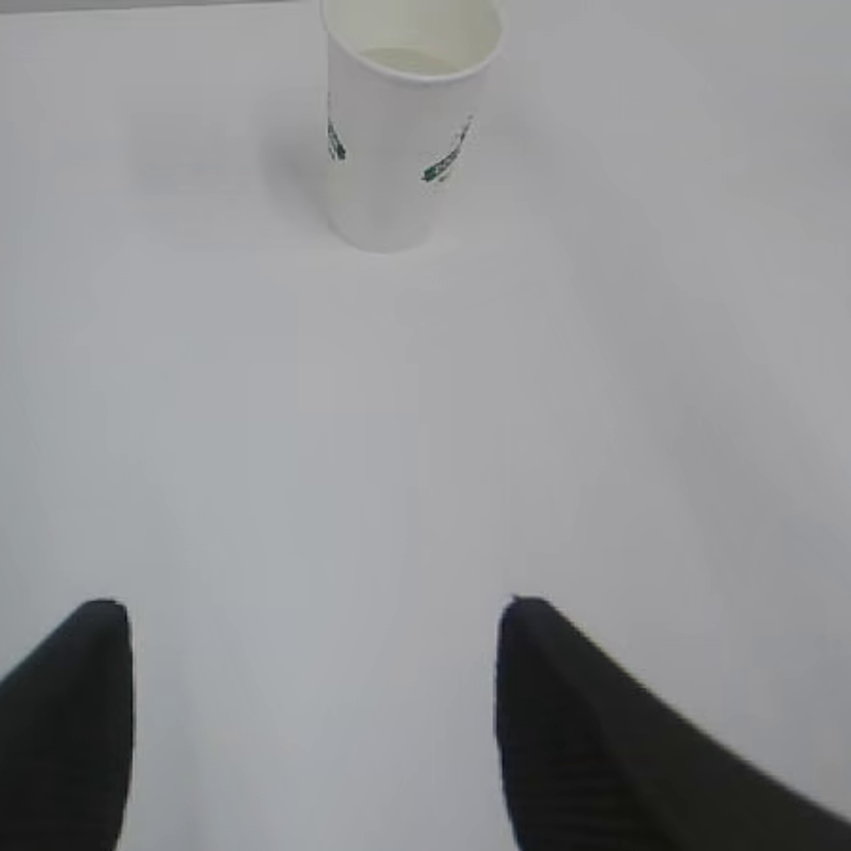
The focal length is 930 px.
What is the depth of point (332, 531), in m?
0.400
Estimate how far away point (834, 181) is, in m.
0.554
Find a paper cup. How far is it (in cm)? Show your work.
Location: (446, 52)
Edge pixels: (328, 126), (469, 126)
Size in the image = 469 - 328 = 141 px
True size ≈ 6.8 cm
Depth = focal length * true size / size in the image = 930 * 6.8 / 141 = 44.9 cm
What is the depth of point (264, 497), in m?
0.408
